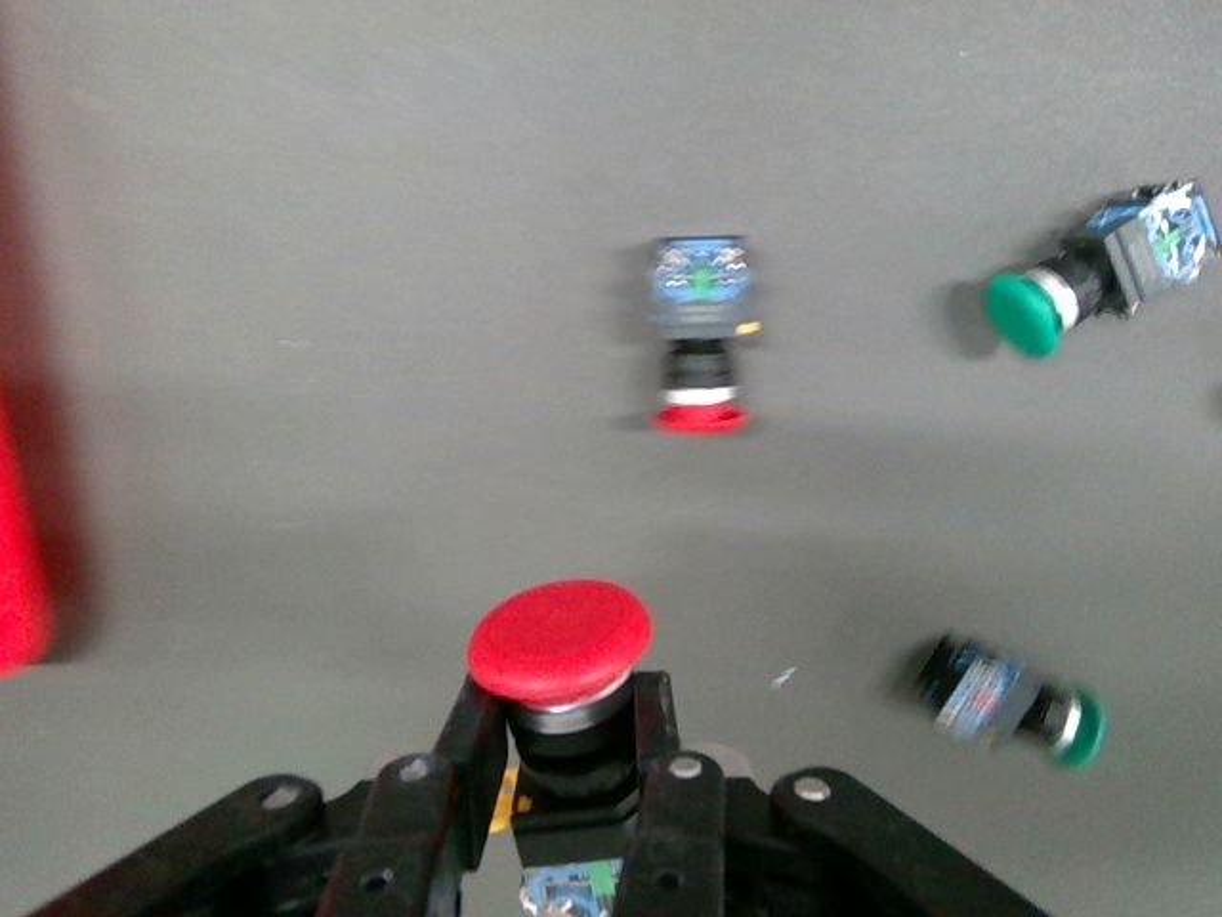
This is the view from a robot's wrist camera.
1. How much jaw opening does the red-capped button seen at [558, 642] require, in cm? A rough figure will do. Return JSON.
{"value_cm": 4}
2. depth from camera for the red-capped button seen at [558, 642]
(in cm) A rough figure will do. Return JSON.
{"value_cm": 14}
